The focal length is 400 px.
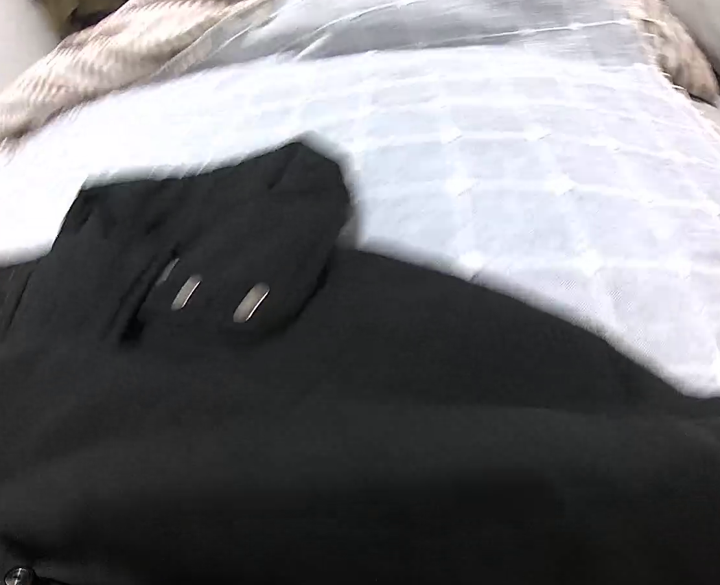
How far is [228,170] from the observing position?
282 mm

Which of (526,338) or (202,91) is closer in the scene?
(526,338)

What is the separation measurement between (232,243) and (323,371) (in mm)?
102

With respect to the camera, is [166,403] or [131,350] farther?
[131,350]

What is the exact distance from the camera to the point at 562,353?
5.89 inches

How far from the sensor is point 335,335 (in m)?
0.167

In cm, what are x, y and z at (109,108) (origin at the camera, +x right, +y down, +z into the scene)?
(-45.6, -37.7, 59.2)

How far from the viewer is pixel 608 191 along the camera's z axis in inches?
9.22

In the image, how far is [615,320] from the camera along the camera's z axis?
173mm

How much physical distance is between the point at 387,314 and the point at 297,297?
0.138 ft

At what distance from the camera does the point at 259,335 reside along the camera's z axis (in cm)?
17.1

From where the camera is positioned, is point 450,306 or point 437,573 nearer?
point 437,573

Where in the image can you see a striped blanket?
(181, 34)

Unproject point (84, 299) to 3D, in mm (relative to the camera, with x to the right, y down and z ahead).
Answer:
(-173, -4, 211)

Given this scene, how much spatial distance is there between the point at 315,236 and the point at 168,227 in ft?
0.374

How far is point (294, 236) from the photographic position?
8.35 inches

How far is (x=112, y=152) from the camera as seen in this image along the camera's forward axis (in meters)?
0.429

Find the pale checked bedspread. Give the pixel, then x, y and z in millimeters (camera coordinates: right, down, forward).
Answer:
(563,132), at (167, -141, 285)

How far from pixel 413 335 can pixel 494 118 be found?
9.53 inches
